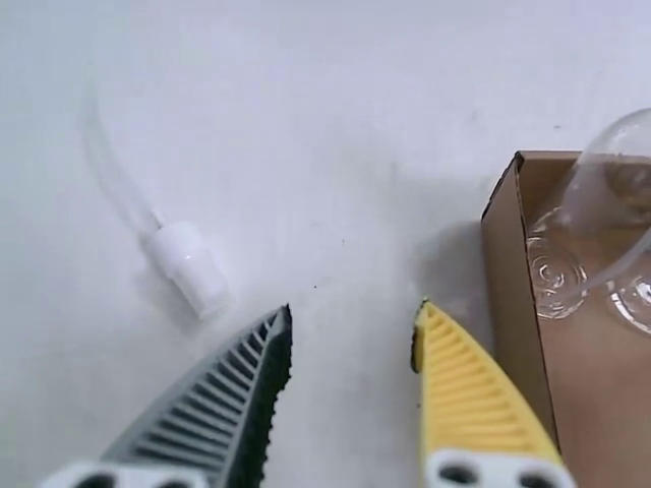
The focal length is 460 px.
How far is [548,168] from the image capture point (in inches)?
7.00

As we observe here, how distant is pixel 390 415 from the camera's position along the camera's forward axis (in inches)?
7.21

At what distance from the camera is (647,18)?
0.862ft

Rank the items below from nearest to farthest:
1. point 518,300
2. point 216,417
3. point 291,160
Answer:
point 216,417 < point 518,300 < point 291,160

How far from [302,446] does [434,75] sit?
0.192m

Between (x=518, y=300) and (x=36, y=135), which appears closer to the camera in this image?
(x=518, y=300)

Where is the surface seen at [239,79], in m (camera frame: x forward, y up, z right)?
(0.236, 0.082, -0.039)

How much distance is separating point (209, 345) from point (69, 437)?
5.9 cm

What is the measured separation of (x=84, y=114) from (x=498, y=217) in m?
0.201

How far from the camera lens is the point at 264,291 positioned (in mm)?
200

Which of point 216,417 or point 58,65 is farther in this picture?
point 58,65

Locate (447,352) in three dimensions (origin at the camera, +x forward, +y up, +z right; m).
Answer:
(0.114, -0.028, 0.032)

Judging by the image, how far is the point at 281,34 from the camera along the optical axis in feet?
0.802

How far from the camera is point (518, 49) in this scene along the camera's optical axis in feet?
0.828

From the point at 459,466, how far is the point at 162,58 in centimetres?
23.0

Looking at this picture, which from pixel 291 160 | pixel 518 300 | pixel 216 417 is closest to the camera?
pixel 216 417

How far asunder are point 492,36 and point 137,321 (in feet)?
0.766

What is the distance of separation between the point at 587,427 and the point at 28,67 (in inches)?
12.07

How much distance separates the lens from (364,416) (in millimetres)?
182

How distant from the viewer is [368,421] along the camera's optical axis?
0.181 metres

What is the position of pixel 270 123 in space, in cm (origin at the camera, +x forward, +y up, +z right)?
(22.9, 5.8, -2.3)

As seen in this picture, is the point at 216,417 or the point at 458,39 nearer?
the point at 216,417

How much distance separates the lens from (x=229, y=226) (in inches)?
8.30
